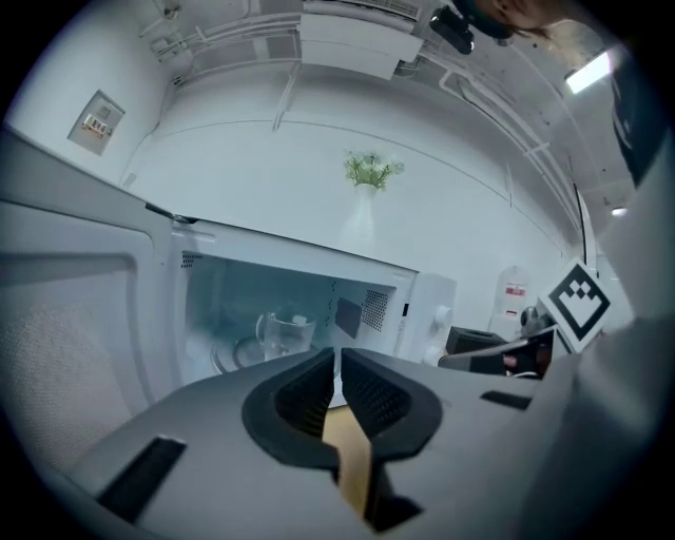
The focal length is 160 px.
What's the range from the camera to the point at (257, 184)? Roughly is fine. 101cm
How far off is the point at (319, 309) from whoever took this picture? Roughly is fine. 47cm
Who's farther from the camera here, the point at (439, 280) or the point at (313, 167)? The point at (313, 167)
